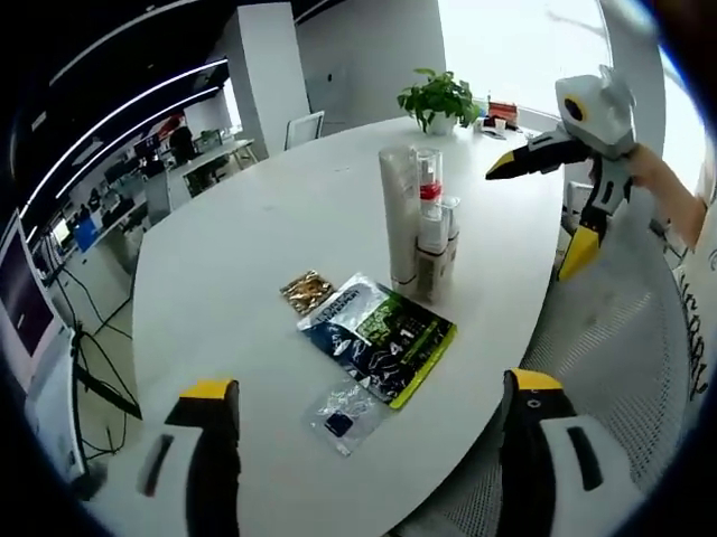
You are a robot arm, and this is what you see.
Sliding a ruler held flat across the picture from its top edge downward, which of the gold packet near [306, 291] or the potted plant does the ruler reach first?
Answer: The potted plant
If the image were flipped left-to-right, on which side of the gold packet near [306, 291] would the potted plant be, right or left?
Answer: Left
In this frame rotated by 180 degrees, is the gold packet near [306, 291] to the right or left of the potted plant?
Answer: Right
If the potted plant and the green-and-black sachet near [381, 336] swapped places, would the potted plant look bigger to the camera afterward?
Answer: Yes
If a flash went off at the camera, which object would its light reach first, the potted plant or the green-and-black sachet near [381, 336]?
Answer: The green-and-black sachet
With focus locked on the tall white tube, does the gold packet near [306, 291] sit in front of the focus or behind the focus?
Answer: Behind the focus
